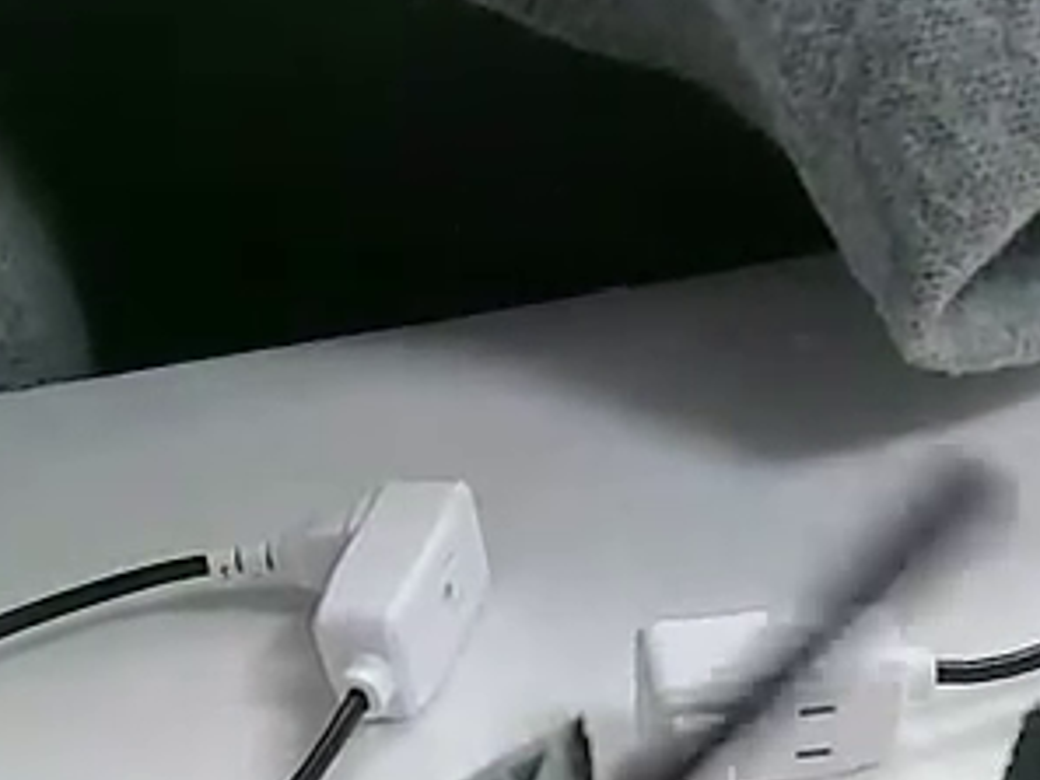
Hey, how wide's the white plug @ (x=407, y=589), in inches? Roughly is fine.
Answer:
I'd put it at 1 in.
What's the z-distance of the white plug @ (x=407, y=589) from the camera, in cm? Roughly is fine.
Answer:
The camera is 27 cm from the white plug @ (x=407, y=589).
